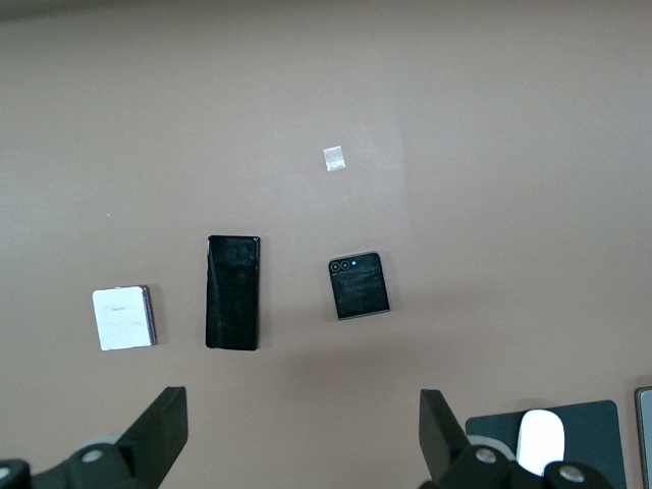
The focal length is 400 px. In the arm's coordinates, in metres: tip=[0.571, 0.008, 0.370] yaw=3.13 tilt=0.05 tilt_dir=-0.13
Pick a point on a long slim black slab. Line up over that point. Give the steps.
Long slim black slab: pixel (233, 293)
Going straight down, the gripper lands at: (336, 272)
Gap right in the picture ≈ -0.142 m
Gap up in the picture ≈ -0.028 m
Picture right, in the arm's axes = (cos(yaw), sin(yaw)) = (cos(3.13), sin(3.13)) = (-1.000, 0.012)
Picture up, in the arm's axes = (-sin(yaw), cos(yaw)) = (-0.012, -1.000)
Move = gap right · picture right + gap up · picture up = -0.142 · (-1.000, 0.012) + (-0.028) · (-0.012, -1.000) = (0.142, 0.026) m
Goal = tip + move = (0.571, 0.008) + (0.142, 0.026) = (0.713, 0.034) m
Length of the move = √(0.142² + 0.026²) = 0.144 m
Already lined up (within 0.02 m)? 0.144 ≥ 0.02, so no
